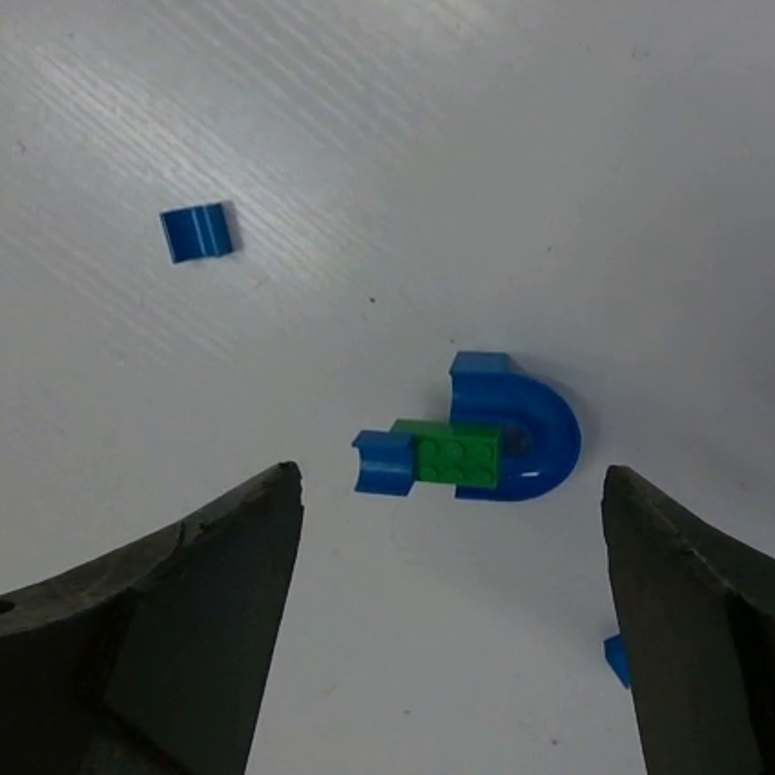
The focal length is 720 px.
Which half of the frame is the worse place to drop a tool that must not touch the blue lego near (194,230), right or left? left
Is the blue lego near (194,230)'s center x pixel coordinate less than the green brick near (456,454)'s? yes
